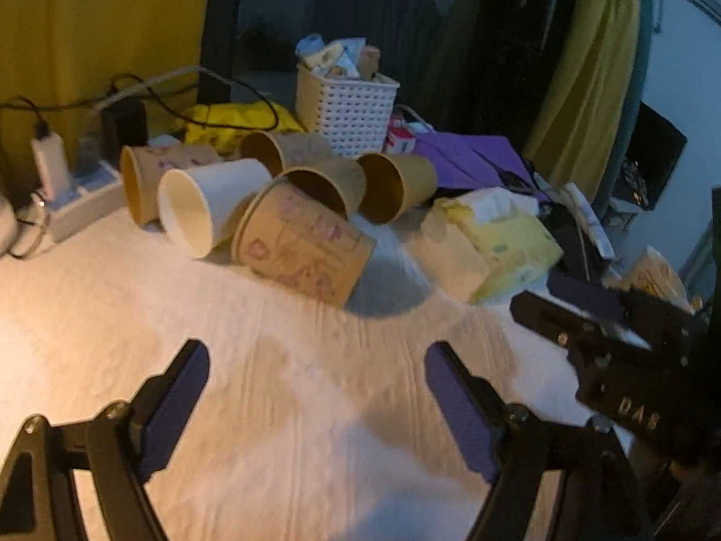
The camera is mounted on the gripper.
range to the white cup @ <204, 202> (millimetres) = 212
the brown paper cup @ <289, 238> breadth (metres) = 0.06
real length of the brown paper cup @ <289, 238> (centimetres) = 8
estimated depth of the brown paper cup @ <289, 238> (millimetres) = 205
